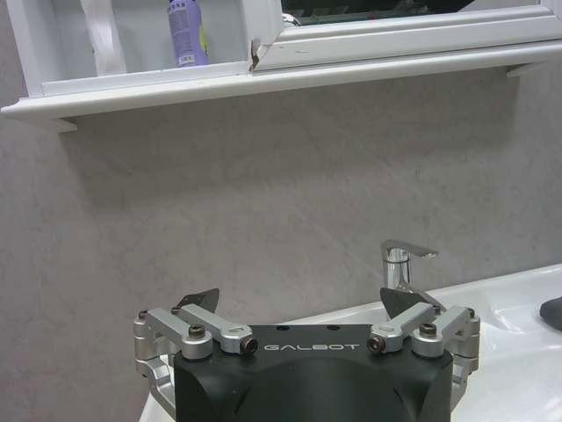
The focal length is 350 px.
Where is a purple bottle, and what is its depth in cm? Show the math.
Pixel: (194, 37)
Opposite edges: (172, 35), (203, 29)
Span in the image = √((203 − 172)² + (35 − 29)²) = 32 px
Physical span ≈ 4.2 cm
Distance = focal length × physical span / span in the image = 350 × 4.2 / 32 = 45.9 cm
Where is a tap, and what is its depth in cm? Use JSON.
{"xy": [397, 251], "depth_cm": 51.1}
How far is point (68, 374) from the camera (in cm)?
54.7
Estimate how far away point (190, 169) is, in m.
0.54
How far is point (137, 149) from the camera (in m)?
0.53
